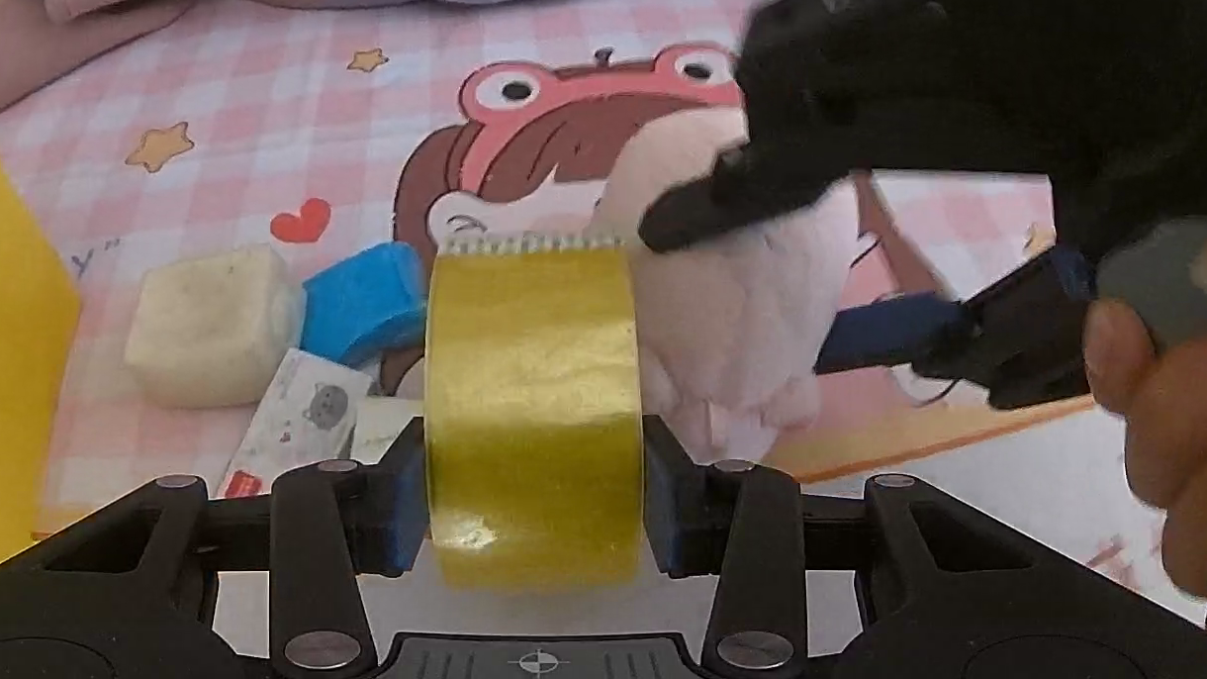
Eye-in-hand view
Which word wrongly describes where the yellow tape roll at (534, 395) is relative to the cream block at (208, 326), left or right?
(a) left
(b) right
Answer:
(a)
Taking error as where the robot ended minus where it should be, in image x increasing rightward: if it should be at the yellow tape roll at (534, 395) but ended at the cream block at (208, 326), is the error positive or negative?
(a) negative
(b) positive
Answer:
(a)
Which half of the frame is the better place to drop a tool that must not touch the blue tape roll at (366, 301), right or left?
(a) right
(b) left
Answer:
(a)
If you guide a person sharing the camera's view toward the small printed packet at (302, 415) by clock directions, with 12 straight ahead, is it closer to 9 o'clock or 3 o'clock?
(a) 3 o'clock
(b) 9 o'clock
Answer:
(b)
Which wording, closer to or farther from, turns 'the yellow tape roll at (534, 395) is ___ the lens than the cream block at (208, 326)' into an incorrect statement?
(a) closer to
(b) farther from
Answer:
(b)
